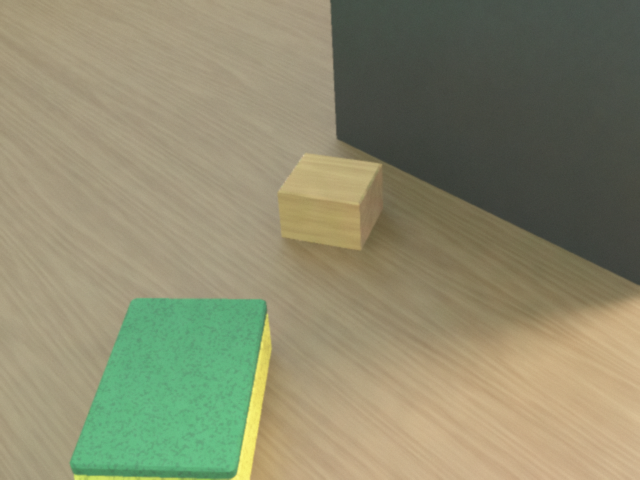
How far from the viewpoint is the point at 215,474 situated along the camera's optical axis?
11.71 inches

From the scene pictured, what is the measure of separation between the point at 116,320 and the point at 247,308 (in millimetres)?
78

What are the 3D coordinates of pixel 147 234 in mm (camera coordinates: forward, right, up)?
(459, -92, 3)

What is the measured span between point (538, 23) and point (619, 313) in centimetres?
13.5

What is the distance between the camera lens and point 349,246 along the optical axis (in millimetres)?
438

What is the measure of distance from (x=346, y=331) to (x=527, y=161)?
4.90 inches

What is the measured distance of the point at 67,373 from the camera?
14.88 inches

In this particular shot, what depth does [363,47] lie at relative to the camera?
47.5 cm

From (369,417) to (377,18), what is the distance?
0.715 ft

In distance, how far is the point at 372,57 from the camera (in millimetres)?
474

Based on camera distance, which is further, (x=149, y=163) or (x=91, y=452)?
(x=149, y=163)

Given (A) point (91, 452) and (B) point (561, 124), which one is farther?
(B) point (561, 124)

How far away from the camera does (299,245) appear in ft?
1.46

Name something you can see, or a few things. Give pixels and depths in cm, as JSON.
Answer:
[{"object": "sponge", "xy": [179, 393], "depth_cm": 32.6}]

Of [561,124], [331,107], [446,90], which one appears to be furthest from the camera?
[331,107]

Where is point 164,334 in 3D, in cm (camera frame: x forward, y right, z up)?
(35.3, -6.3, -3.9)

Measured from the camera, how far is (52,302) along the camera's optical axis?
418 mm

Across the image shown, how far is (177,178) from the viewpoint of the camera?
0.50m
